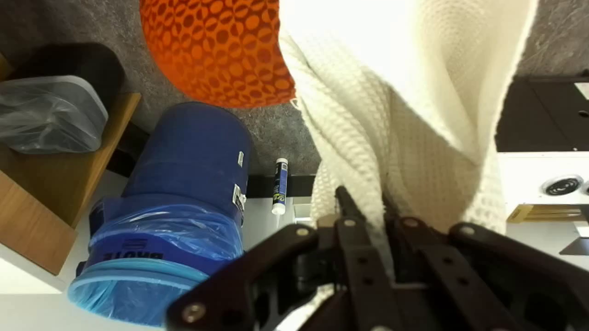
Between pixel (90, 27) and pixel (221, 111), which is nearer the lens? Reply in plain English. The nearer one is pixel (90, 27).
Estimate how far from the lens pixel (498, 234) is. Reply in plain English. The depth is 0.12 meters.
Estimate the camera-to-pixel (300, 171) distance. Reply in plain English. Estimated at 1.91 meters.
